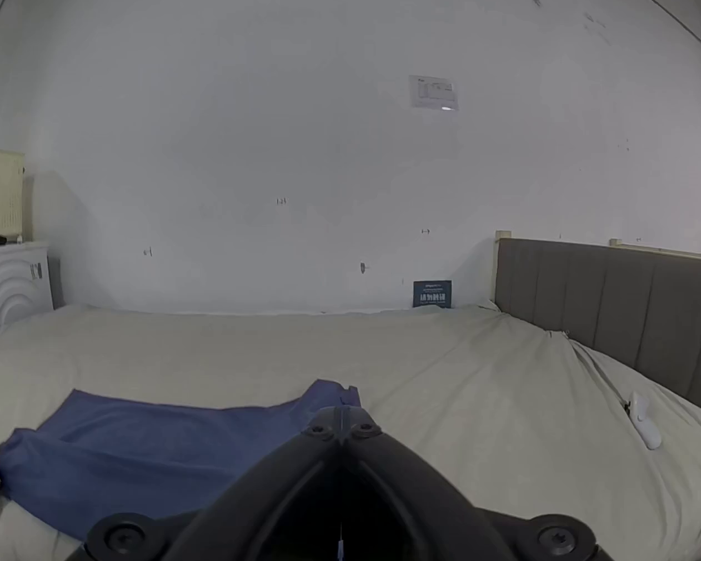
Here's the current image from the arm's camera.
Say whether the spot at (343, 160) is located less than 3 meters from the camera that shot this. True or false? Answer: true
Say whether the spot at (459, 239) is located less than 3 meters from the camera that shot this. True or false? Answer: true
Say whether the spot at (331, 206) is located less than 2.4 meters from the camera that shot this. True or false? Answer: true
